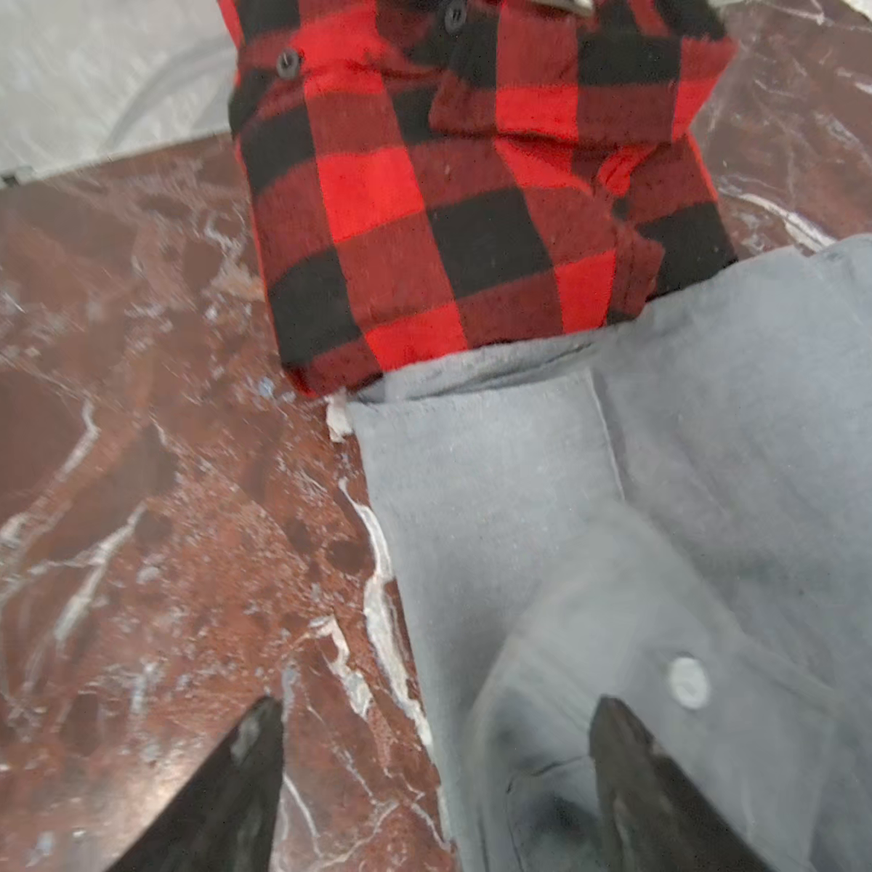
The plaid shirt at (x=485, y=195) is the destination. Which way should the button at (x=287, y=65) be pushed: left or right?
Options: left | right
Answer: right
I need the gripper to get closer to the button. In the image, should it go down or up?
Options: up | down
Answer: up
